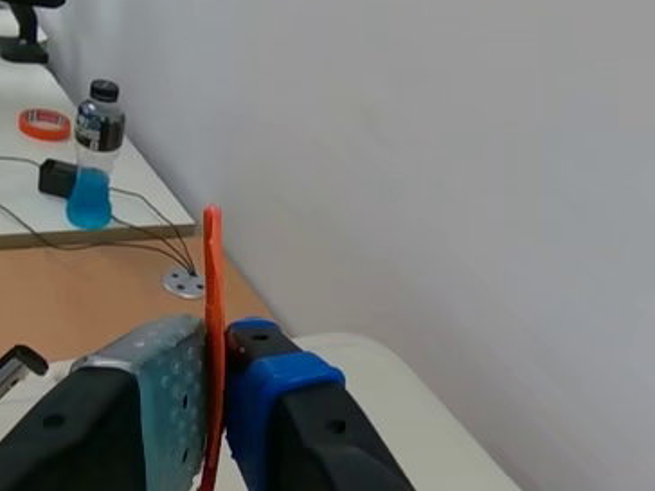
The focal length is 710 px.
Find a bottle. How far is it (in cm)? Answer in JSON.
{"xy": [99, 126], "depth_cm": 97.2}
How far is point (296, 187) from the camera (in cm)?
97.0
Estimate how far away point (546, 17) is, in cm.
64.4
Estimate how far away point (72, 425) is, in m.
0.086
